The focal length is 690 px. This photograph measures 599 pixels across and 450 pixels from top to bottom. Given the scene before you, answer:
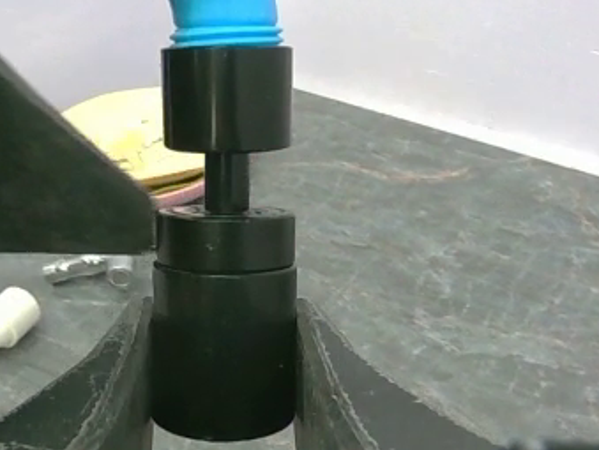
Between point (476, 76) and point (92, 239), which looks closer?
point (92, 239)

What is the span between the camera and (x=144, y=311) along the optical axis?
132mm

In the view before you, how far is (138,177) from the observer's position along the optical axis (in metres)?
0.627

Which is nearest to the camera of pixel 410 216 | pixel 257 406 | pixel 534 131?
pixel 257 406

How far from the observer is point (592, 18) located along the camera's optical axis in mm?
621

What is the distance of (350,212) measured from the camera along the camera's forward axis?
0.620 meters

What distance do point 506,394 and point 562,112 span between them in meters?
0.342

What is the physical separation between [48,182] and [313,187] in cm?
51.3

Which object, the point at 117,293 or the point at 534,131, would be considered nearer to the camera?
the point at 117,293

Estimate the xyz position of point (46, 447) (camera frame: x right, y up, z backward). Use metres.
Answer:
(-0.028, -0.025, -0.074)

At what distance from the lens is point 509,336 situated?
48.0 centimetres

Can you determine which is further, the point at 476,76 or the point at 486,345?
the point at 476,76

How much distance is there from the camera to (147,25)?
83.6cm

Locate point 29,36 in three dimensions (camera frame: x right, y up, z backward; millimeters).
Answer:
(-294, 206, -726)

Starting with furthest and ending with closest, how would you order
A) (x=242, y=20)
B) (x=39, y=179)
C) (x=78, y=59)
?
(x=78, y=59)
(x=39, y=179)
(x=242, y=20)

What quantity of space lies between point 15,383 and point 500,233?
393 millimetres

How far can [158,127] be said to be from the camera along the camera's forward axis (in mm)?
721

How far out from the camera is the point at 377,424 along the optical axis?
8.4cm

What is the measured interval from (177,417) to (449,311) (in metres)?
0.438

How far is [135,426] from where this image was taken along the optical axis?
0.082 metres

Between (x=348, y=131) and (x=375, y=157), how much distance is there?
69mm

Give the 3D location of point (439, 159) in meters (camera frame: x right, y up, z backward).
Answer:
(0.135, 0.064, -0.692)

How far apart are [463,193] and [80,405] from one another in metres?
0.579
